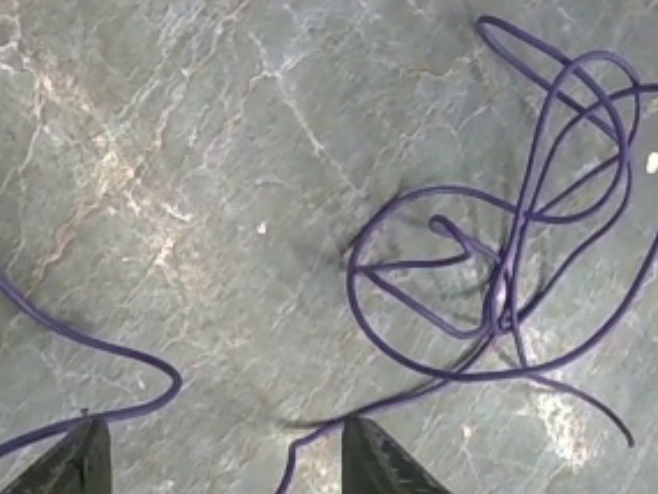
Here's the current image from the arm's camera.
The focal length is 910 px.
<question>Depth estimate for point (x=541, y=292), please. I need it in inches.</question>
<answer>~10.5in</answer>
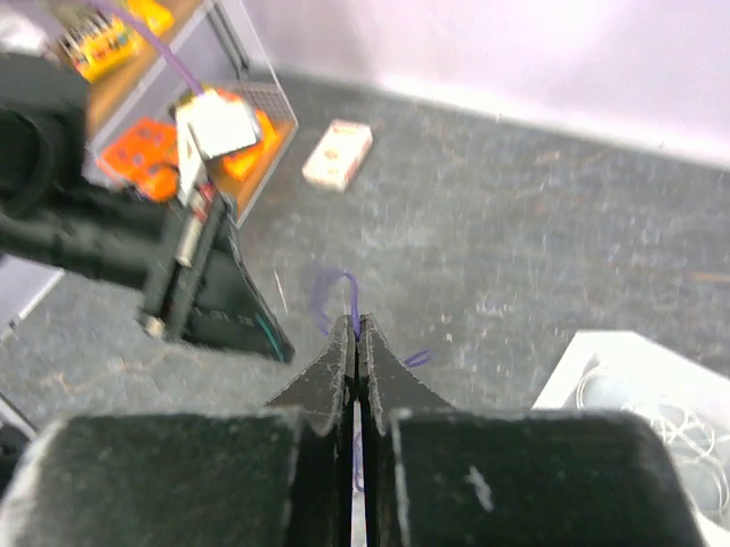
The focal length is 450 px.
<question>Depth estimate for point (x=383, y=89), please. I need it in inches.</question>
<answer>~30.1in</answer>
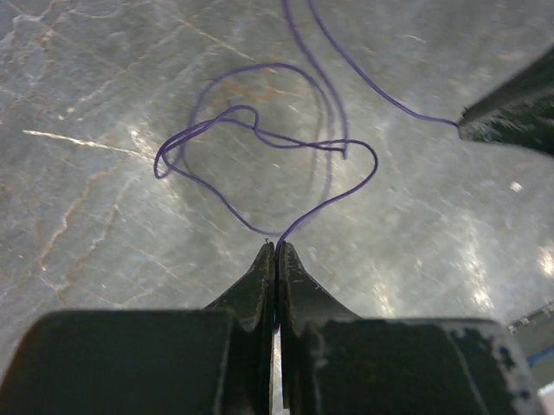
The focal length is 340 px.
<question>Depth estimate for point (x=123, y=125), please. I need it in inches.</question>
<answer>~7.7in</answer>
